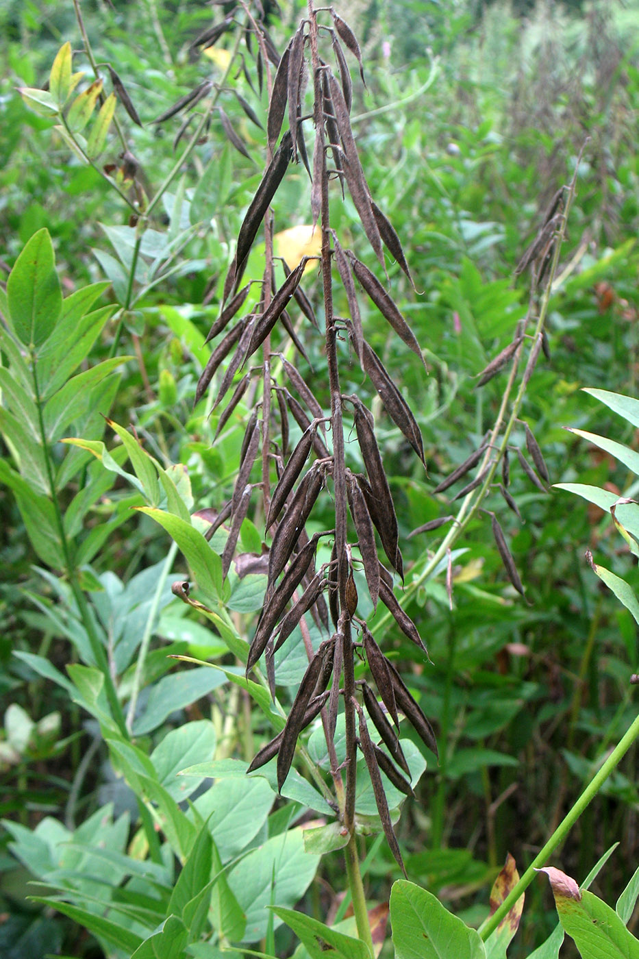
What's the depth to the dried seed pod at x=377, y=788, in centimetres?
It's about 32 centimetres away.
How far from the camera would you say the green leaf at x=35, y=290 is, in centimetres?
It's about 42 centimetres away.
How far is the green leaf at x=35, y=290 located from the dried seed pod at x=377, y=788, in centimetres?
Roughly 22 centimetres in a straight line.
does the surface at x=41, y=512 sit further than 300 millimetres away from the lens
yes
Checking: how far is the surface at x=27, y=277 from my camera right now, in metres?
0.42 metres, roughly.
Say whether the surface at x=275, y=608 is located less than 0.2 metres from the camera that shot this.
no
